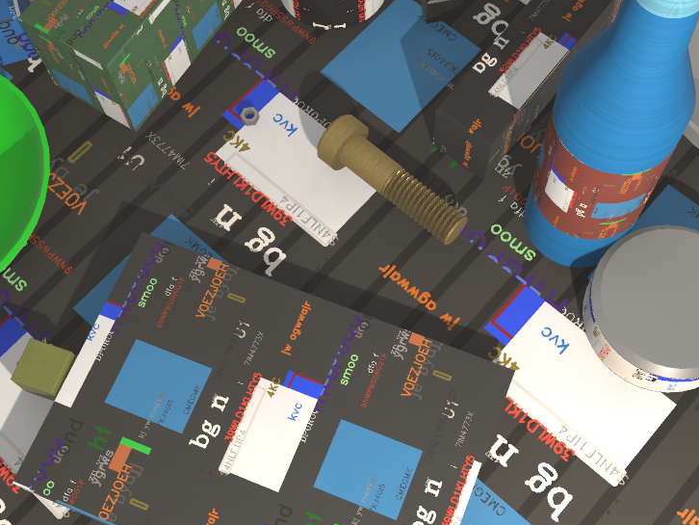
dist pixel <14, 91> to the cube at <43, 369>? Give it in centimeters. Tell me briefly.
Just about 16.1 centimeters.
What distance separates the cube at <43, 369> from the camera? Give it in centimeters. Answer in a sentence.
The cube at <43, 369> sits about 54.5 centimeters away.
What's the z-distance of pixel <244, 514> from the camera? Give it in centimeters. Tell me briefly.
About 51.7 centimeters from the camera.
